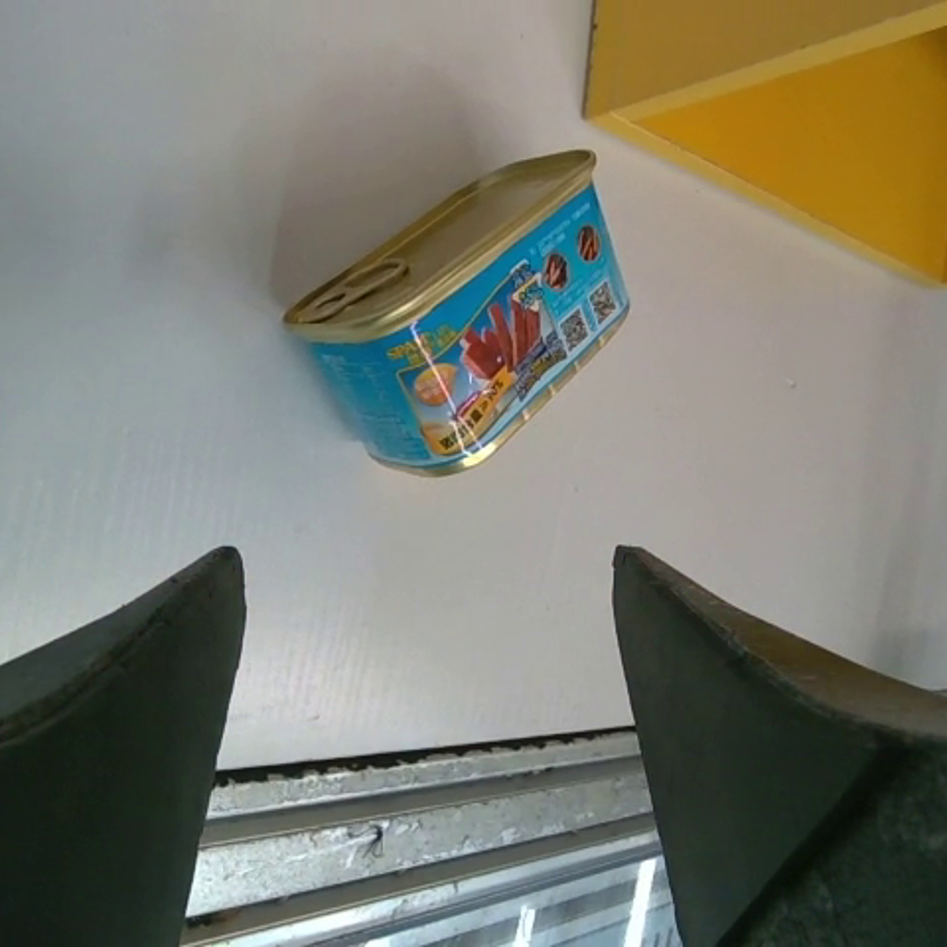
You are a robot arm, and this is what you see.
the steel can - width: 3.6 inches.
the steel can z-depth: 7.6 inches.
